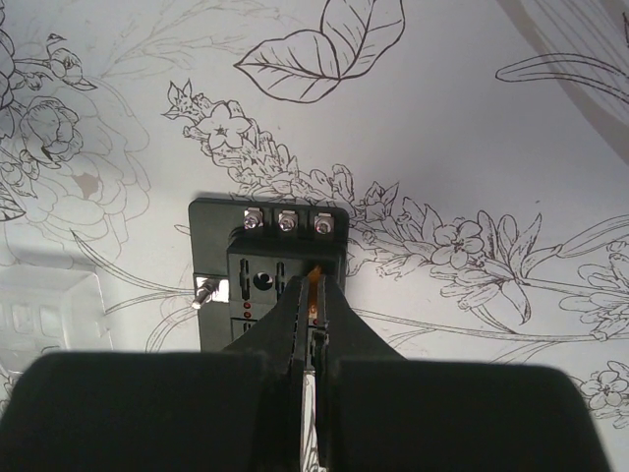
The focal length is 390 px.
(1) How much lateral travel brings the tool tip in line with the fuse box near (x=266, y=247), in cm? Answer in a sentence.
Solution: The sideways correction needed to align the end effector with the fuse box near (x=266, y=247) is 1.5 centimeters to the left.
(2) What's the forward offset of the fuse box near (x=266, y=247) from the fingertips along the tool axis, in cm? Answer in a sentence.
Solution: Counting only the direction the gripper points, the fuse box near (x=266, y=247) is ahead of the jaw tips by 1.8 centimeters.
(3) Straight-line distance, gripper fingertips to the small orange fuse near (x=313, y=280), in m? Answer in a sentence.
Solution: Measured from the fingertips, the small orange fuse near (x=313, y=280) is 0.013 meters away.
